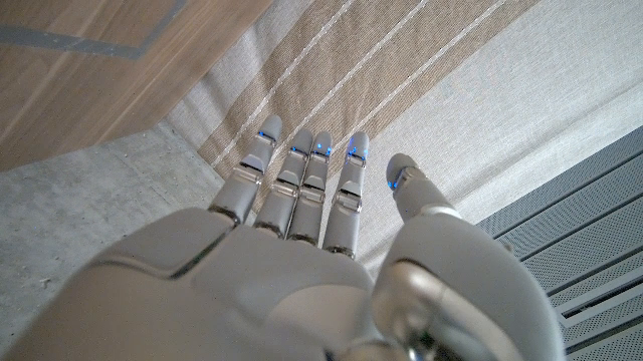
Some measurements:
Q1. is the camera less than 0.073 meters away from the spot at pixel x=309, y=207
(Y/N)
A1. N

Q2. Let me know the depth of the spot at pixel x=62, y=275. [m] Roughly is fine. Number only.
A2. 0.29

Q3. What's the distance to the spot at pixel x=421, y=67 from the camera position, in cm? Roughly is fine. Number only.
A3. 53

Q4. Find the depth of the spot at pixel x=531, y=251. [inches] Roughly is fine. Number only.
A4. 46

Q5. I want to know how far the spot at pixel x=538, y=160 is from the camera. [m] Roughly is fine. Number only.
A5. 0.63

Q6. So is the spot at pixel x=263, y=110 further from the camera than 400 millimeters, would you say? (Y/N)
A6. Y

